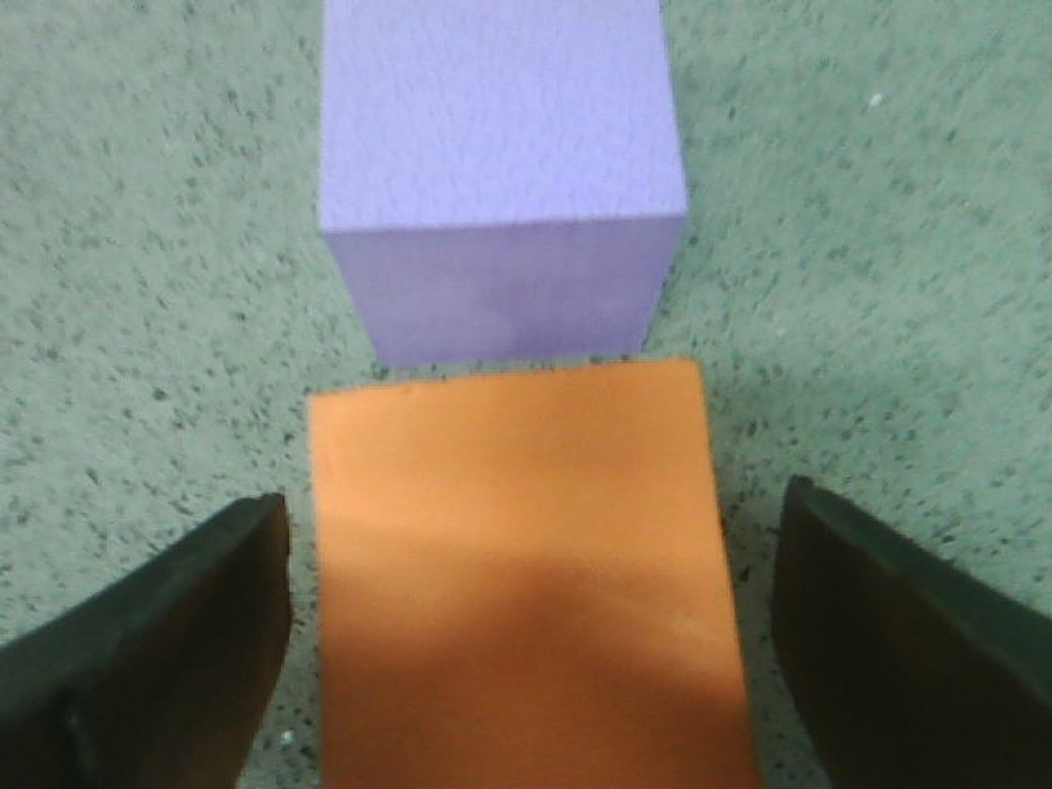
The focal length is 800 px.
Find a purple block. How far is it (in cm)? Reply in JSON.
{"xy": [505, 196], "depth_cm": 13.2}
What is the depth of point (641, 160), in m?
0.134
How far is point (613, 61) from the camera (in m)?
0.142
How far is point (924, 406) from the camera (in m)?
0.182
